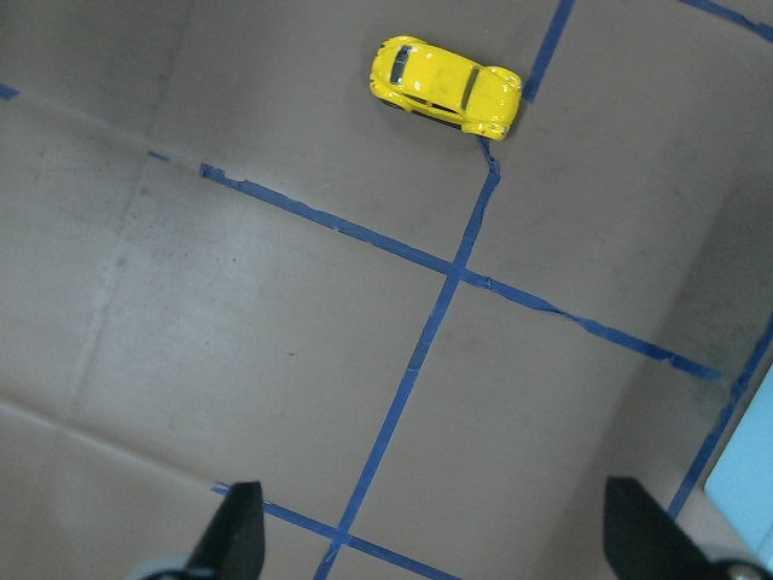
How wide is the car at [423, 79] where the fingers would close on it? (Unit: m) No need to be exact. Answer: Approx. 0.04 m
